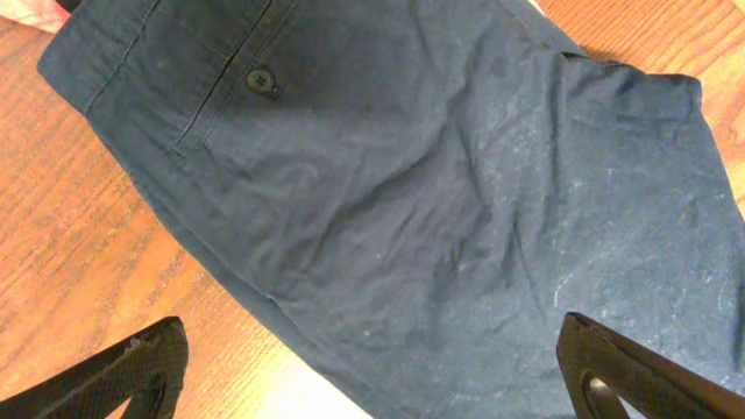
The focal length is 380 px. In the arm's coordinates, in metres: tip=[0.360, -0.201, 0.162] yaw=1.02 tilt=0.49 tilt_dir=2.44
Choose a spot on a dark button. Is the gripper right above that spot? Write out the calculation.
Dark button: pixel (260, 76)
Going straight down, the gripper lands at: (350, 274)
Error right in the image ≈ -0.059 m
Error up in the image ≈ 0.125 m
Image right, in the arm's axes = (cos(yaw), sin(yaw)) = (cos(1.02), sin(1.02)) = (0.523, 0.852)
Image up, in the arm's axes = (-sin(yaw), cos(yaw)) = (-0.852, 0.523)
Move = error right * image right + error up * image up = -0.059 * (0.523, 0.852) + 0.125 * (-0.852, 0.523) = (-0.137, 0.015) m
Target = tip + move = (0.360, -0.201) + (-0.137, 0.015) = (0.223, -0.186) m
Length of the move = sqrt((-0.137)^2 + 0.015^2) = 0.138 m
Lined up (within 0.02 m)? 0.138 >= 0.02, so no
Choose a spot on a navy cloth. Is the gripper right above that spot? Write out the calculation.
Navy cloth: pixel (433, 184)
Going straight down, the gripper lands at: (350, 274)
Error right in the image ≈ 0.054 m
Error up in the image ≈ 0.060 m
Image right, in the arm's axes = (cos(yaw), sin(yaw)) = (cos(1.02), sin(1.02)) = (0.523, 0.852)
Image up, in the arm's axes = (-sin(yaw), cos(yaw)) = (-0.852, 0.523)
Move = error right * image right + error up * image up = 0.054 * (0.523, 0.852) + 0.060 * (-0.852, 0.523) = (-0.023, 0.077) m
Target = tip + move = (0.360, -0.201) + (-0.023, 0.077) = (0.337, -0.124) m
Length of the move = sqrt((-0.023)^2 + 0.077^2) = 0.080 m
Lined up (within 0.02 m)? 0.080 >= 0.02, so no
